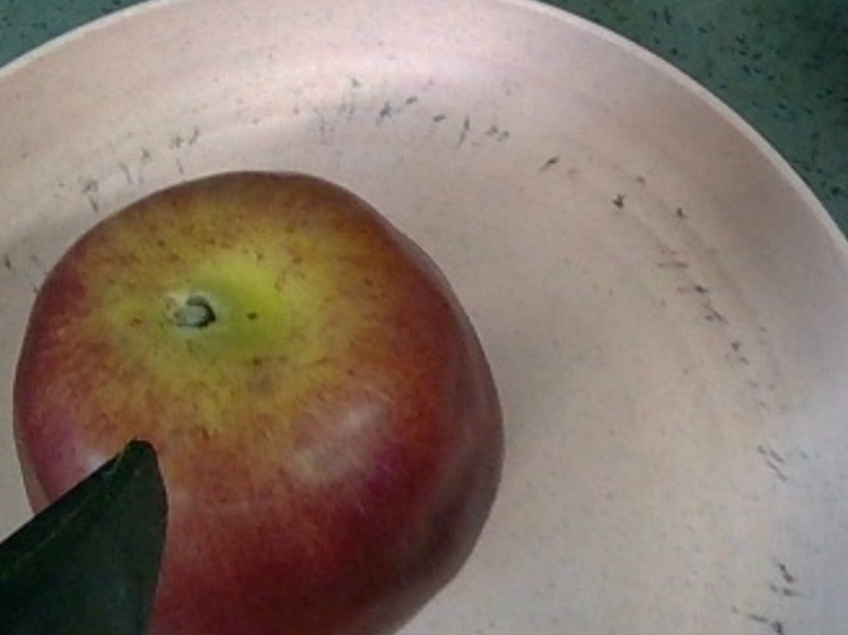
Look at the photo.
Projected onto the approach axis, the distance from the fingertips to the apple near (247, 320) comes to four centimetres.
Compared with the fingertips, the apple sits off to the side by four centimetres to the left.
